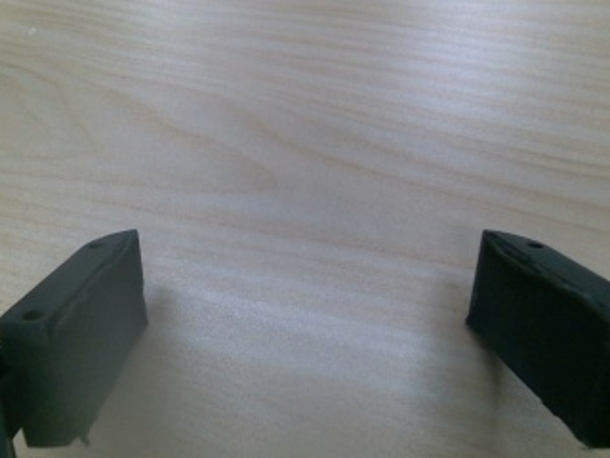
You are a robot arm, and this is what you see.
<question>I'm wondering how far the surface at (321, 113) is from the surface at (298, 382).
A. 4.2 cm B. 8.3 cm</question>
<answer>B</answer>
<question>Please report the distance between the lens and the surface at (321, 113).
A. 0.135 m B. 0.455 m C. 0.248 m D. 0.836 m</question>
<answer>A</answer>
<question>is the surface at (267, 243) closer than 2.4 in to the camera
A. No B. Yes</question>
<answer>A</answer>
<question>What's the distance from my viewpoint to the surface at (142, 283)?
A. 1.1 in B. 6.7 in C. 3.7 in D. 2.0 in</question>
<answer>C</answer>
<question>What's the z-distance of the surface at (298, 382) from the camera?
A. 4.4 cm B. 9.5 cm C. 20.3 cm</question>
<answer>B</answer>
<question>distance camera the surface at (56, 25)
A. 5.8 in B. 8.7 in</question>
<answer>A</answer>
